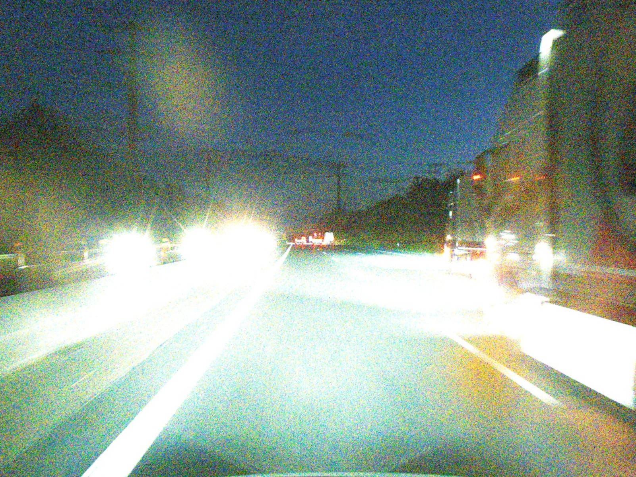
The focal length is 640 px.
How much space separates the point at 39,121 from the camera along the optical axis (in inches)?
2752

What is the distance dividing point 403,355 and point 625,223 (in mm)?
3542

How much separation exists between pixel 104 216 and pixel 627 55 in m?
78.9

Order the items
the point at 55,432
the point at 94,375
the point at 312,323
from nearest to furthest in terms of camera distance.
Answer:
1. the point at 55,432
2. the point at 94,375
3. the point at 312,323

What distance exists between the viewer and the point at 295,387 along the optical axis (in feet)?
21.4

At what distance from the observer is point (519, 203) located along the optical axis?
8461mm

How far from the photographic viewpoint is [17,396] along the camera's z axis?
6067mm

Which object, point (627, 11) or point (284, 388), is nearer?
point (627, 11)

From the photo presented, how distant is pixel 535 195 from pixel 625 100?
2230 millimetres

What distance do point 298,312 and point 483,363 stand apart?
5.70 m

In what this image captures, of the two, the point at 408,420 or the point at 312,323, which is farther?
the point at 312,323

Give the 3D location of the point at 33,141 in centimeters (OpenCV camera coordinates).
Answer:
(-3058, -991, 6881)

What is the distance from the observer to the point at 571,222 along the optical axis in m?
6.78

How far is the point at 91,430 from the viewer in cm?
502

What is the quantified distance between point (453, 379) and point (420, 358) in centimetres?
116

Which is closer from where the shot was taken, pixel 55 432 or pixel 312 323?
pixel 55 432

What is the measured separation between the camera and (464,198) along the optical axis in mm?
25963

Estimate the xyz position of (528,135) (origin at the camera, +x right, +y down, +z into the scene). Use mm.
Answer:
(2684, -1252, 8182)

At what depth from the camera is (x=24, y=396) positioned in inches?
238

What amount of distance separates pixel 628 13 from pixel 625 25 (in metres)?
0.13

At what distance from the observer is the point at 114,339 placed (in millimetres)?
9410

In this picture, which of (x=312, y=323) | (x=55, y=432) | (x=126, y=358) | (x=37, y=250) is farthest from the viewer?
(x=37, y=250)

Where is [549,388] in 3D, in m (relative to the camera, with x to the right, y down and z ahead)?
(2.39, 1.47, 6.62)
